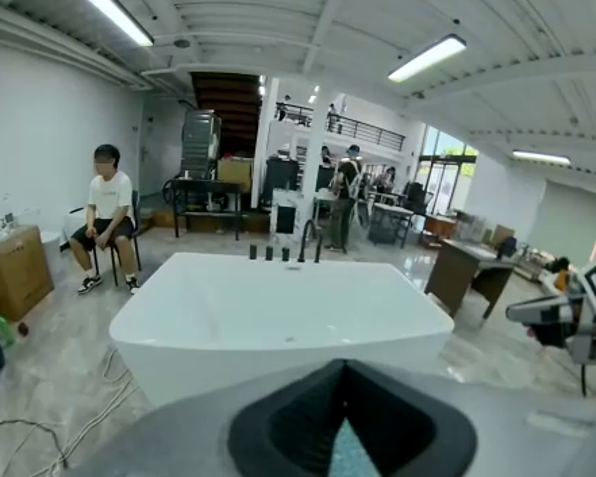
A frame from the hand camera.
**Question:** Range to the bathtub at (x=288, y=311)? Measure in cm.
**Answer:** 125.3 cm.

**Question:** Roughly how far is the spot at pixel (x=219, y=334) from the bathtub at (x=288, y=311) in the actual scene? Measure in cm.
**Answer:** 46.2 cm.

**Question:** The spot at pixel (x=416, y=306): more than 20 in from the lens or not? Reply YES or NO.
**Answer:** YES.

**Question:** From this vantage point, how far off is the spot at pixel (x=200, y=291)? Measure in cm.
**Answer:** 117.7 cm.

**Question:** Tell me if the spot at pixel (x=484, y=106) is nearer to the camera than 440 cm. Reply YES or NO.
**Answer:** YES.

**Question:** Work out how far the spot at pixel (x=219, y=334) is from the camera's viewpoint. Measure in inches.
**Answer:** 46.6 in.

